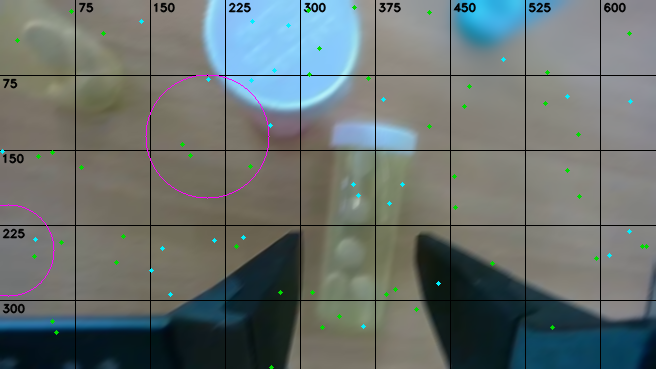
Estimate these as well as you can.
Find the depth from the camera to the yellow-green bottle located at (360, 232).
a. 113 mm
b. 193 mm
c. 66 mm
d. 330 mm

a. 113 mm

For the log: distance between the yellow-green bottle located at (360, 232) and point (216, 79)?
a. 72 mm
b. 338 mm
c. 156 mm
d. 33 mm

a. 72 mm

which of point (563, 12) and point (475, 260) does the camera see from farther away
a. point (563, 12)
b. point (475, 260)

a. point (563, 12)

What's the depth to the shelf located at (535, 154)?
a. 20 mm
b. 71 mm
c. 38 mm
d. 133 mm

d. 133 mm

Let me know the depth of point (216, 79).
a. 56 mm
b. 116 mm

b. 116 mm

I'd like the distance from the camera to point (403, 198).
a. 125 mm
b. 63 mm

a. 125 mm

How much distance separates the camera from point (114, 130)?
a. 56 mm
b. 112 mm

b. 112 mm

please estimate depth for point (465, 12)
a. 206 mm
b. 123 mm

b. 123 mm

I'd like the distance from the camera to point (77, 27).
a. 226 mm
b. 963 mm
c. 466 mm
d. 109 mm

d. 109 mm

